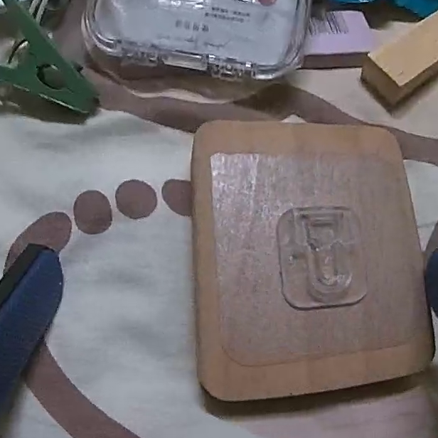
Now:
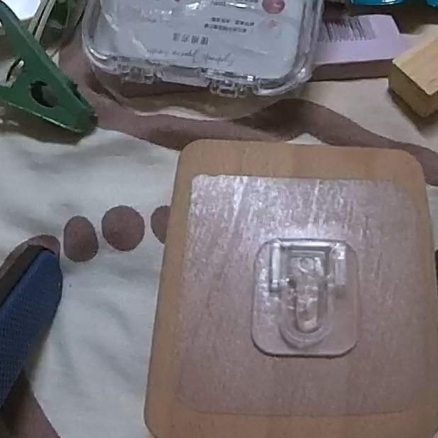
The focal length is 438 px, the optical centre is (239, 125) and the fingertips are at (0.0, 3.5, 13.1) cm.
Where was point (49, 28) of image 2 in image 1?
[46, 10]
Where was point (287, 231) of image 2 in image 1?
[300, 201]
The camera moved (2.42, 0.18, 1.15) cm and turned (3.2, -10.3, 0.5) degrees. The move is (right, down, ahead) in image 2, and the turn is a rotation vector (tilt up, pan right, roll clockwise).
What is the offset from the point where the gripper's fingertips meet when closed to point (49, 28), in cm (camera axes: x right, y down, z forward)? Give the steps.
Same point in image 1: (46, 10)
Lens distortion: noticeable, but triangulation still works here
With the camera's turn undone = (46, 10) rotated by (-3.2, 10.3, -0.5) degrees = (135, 43)
Parallax in x = 135 - 49 = 86 px
Pixels from centre = 135 - 239 = -104 px
Depth = (focal length * move right - pixels from centre * move ahead) / parallax = (438 * 2.42 - (-104) * 1.15) / 86 = (1059.96 - (-119.6)) / 86 = 1179.56 / 86 = 13.7 cm
Right of the camera ≈ -6.5 cm
Down from the camera ≈ -3.3 cm
From the fingertips = (right, down, depth) - fingertips = (-6.5, -3.3, 13.7) - (0.0, 3.5, 13.1) = (-6.5, -6.8, 0.6) cm
If I closed now, would that point be between the fingertips? no
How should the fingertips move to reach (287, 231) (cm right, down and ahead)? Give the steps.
Same point in image 1: (300, 201)
Lens distortion: small
With the camera's turn undone = (300, 201) rotated by (-3.2, 10.3, -0.5) degrees = (385, 229)
Parallax in x = 385 - 287 = 98 px
Pixels from centre = 385 - 239 = 146 px
Depth = (focal length * move right - pixels from centre * move ahead) / parallax = (438 * 2.42 - 146 * 1.15) / 98 = (1059.96 - 167.9) / 98 = 892.06 / 98 = 9.1 cm
Right of the camera = (x - centre x) * depth / focal length = (287 - 239) * 9.1 / 438 = 1.0 cm
Down from the camera = (y - centre y) * depth / focal length = (231 - 125) * 9.1 / 438 = 2.2 cm
From the fingertips = (right, down, depth) - fingertips = (1.0, 2.2, 9.1) - (0.0, 3.5, 13.1) = (1.0, -1.3, -4.0) cm
If I closed now, would that point be between the fingertips? no
